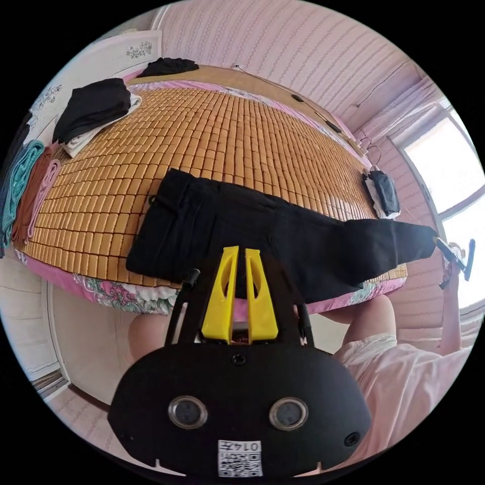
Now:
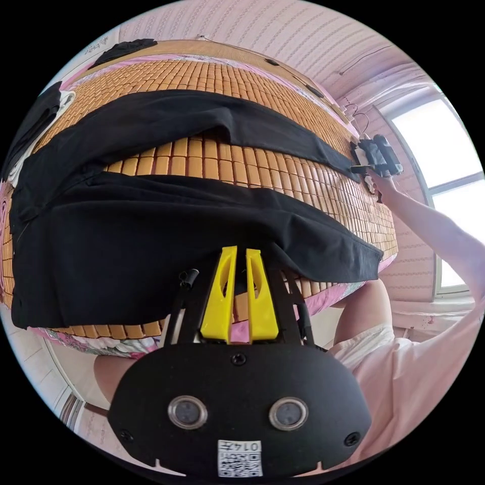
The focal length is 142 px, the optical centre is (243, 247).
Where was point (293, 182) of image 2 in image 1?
[311, 204]
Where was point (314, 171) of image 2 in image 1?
[328, 197]
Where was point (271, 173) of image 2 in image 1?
[296, 196]
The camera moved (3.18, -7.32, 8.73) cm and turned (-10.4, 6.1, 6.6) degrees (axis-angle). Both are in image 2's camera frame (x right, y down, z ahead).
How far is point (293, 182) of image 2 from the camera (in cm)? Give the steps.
In image 1: (311, 204)
Lens distortion: too large to triangulate
Estimated depth ≈ 25.8 cm
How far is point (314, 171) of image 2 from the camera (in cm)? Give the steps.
In image 1: (328, 197)
Lens distortion: too large to triangulate
Estimated depth ≈ 29.4 cm
